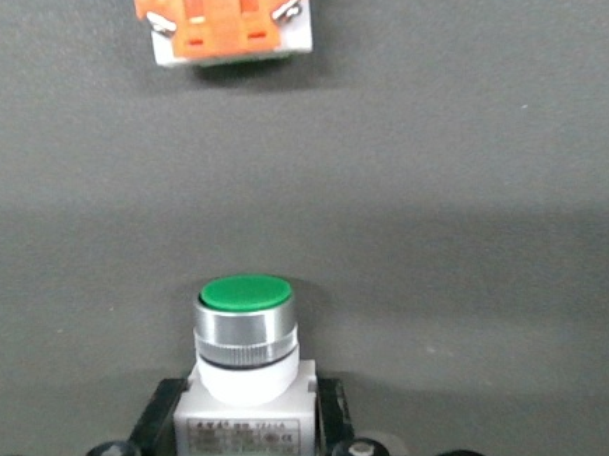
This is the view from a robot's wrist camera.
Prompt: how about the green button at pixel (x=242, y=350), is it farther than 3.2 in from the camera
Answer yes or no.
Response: yes

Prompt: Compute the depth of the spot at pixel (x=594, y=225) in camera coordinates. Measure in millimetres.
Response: ~155 mm

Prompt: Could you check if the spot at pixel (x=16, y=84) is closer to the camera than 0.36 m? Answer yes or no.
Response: yes

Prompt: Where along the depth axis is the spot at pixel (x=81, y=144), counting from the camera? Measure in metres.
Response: ~0.152 m

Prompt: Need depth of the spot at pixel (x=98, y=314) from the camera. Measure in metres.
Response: ~0.163 m

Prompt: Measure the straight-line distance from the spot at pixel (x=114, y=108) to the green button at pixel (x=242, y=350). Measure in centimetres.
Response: ~7.5 cm

